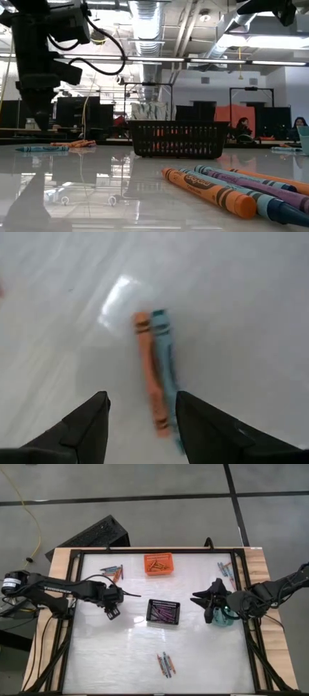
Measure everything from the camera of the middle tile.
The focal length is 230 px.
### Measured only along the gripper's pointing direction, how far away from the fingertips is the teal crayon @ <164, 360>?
0.026m

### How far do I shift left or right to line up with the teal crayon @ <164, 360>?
Right: 0.014m

